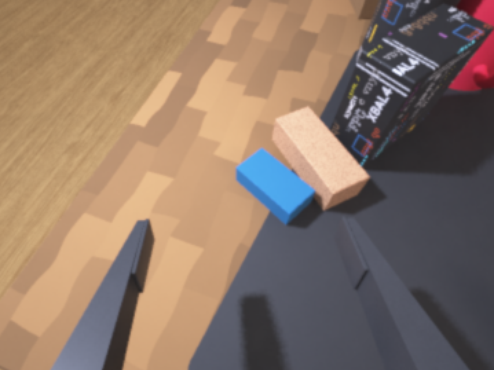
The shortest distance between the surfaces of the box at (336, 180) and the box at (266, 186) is 0.5 centimeters.
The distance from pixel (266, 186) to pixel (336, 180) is 4.8 centimeters.
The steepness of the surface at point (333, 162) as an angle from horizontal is 0 degrees.
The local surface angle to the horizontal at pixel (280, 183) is 0 degrees.
